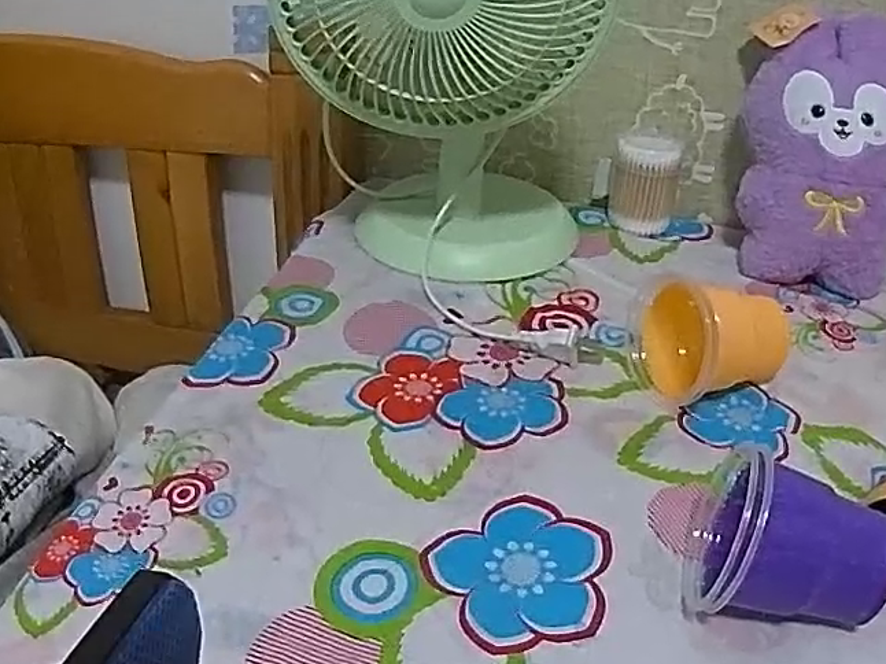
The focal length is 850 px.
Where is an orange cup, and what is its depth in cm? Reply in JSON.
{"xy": [715, 335], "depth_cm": 45.6}
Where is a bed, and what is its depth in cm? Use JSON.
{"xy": [41, 93], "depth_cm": 70.6}
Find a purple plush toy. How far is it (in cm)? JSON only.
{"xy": [831, 157], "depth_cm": 59.4}
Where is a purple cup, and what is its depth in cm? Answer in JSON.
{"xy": [790, 541], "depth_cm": 32.1}
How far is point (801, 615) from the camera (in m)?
0.36
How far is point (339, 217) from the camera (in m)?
0.67
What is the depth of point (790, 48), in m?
0.61
